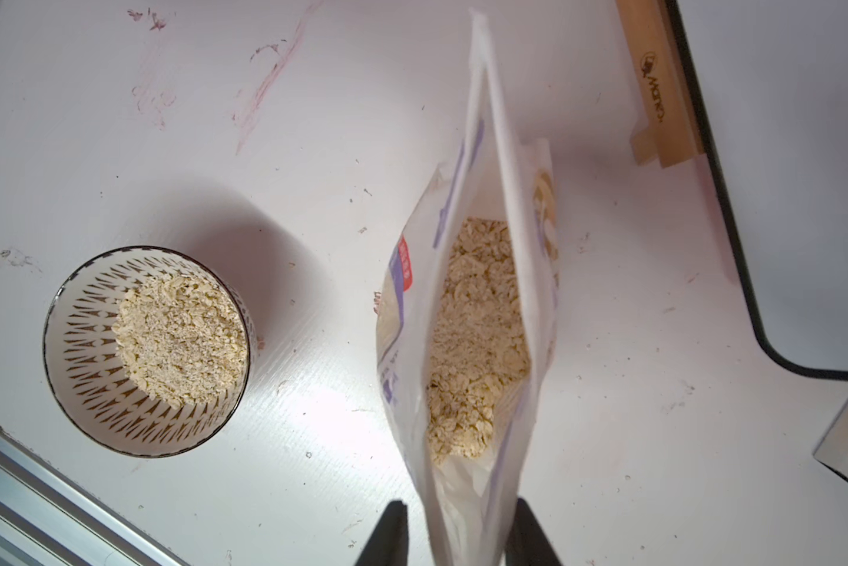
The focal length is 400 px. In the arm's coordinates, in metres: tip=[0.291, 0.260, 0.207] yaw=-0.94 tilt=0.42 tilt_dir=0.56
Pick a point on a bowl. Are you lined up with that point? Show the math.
Bowl: at (126, 420)
Spot straight below the gripper: (453, 523)
Gap right in the image ≈ -0.197 m
Gap up in the image ≈ -0.028 m, ignoring height (the point only appears above the landing spot because of the viewpoint)
Image right, in the arm's axes = (cos(yaw), sin(yaw)) = (cos(-0.94), sin(-0.94)) = (0.590, -0.808)
Image up, in the arm's axes = (-sin(yaw), cos(yaw)) = (0.808, 0.590)
Move = gap right × image right + gap up × image up = -0.197 × (0.590, -0.808) + (-0.028) × (0.808, 0.590) = (-0.139, 0.143) m
New position = tip + move = (0.291, 0.260) + (-0.139, 0.143) = (0.152, 0.403) m
Distance to move = √((-0.139)² + 0.143²) = 0.199 m
Lined up (within 0.02 m)? 0.199 ≥ 0.02, so no
